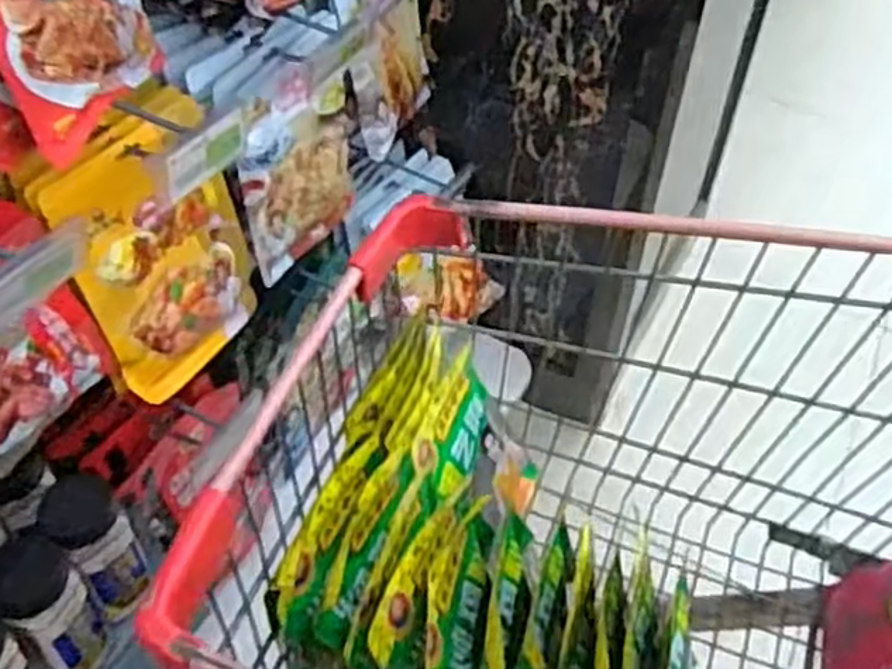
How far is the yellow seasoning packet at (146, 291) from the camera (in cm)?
77.5
